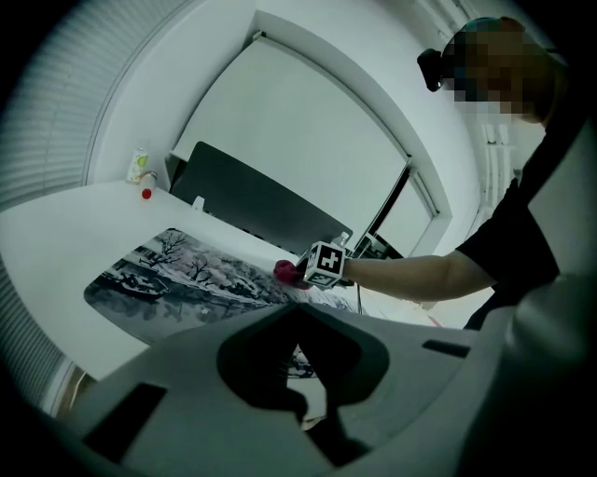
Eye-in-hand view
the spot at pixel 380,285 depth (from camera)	279 millimeters
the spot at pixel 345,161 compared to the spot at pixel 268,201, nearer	The spot at pixel 268,201
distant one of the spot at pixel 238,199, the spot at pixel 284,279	The spot at pixel 238,199
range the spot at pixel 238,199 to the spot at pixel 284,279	354 millimeters
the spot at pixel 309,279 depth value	311 millimeters
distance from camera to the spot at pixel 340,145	706 millimeters
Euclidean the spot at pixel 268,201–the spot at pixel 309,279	367 millimeters
